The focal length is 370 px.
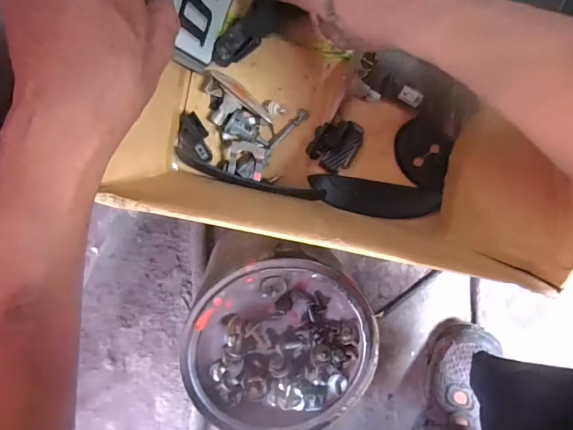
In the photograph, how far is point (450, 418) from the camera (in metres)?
0.49

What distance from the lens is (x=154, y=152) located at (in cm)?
36.5

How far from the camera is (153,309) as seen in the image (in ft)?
1.61

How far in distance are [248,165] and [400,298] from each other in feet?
0.95

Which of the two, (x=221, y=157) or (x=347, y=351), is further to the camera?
(x=221, y=157)

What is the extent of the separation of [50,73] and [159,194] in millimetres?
176

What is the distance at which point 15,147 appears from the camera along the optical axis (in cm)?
19.2

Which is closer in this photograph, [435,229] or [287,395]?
[287,395]

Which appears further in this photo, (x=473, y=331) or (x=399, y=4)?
(x=473, y=331)

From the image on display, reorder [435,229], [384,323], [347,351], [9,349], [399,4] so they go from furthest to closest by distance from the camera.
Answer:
1. [384,323]
2. [435,229]
3. [347,351]
4. [399,4]
5. [9,349]

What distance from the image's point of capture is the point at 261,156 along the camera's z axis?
41.0 centimetres

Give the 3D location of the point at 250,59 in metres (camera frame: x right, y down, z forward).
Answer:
(-0.038, -0.172, 0.408)

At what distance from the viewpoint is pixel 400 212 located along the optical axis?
43.2 centimetres

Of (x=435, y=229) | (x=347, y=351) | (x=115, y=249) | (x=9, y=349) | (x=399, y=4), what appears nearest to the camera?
(x=9, y=349)

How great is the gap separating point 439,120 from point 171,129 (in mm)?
295

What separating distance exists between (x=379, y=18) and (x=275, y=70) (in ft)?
0.51

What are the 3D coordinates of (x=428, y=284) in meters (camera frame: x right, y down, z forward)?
(0.204, 0.099, 0.510)

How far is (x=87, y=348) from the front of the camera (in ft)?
1.62

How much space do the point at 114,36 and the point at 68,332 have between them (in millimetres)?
156

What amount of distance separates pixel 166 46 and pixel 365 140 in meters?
0.25

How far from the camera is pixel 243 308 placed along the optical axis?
1.022 feet

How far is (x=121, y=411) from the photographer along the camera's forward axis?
51.0cm

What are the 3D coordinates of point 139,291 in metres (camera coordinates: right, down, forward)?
(-0.184, 0.096, 0.485)
